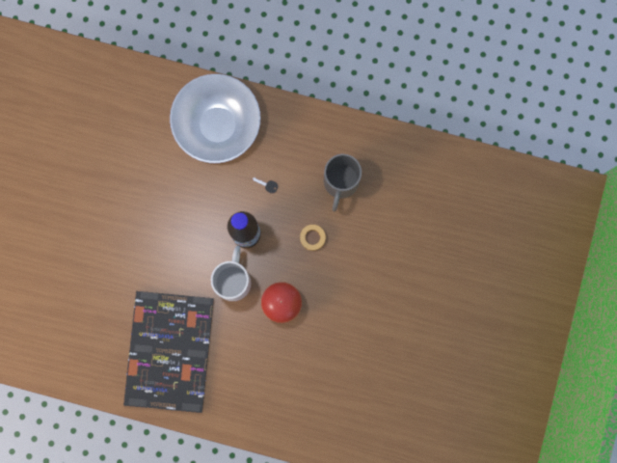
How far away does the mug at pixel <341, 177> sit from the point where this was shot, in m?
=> 2.30
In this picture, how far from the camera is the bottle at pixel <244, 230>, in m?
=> 2.09
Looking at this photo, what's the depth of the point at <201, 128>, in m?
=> 2.31
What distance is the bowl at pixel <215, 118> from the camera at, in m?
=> 2.31
